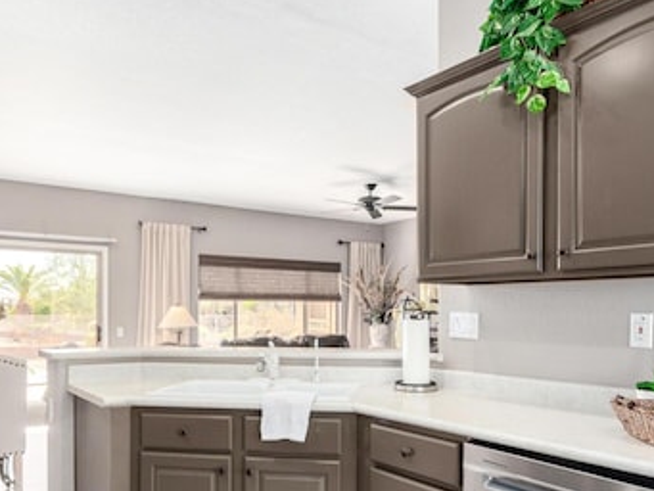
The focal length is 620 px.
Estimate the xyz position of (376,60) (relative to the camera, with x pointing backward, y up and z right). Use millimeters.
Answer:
(-3610, 1028, 282)

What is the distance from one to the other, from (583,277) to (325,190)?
5.39m

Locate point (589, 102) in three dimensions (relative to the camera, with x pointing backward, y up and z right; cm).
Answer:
(-188, 42, 78)

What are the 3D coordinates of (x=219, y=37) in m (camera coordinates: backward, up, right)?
(-3.32, 1.06, -0.55)

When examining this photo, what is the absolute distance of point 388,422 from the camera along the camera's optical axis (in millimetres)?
2135

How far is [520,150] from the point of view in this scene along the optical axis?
2075mm

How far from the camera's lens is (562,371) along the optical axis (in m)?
2.25

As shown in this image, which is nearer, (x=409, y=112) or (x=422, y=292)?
(x=409, y=112)

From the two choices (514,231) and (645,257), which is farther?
(514,231)

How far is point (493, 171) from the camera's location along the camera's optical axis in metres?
2.16

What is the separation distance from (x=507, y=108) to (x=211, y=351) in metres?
1.79

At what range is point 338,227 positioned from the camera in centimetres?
929

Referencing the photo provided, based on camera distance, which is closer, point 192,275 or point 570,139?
point 570,139

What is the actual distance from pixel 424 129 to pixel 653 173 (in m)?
0.97

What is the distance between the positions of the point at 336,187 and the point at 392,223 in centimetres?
267

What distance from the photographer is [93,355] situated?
3.00 m

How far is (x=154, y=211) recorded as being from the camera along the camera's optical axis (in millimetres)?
7590

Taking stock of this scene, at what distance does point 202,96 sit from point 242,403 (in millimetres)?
2460

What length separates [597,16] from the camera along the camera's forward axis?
1883 mm

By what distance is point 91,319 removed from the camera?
7.02 m

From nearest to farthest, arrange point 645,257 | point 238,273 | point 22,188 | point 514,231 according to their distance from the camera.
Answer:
point 645,257, point 514,231, point 22,188, point 238,273

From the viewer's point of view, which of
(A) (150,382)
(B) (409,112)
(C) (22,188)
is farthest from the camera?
(C) (22,188)

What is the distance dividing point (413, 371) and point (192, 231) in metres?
5.69
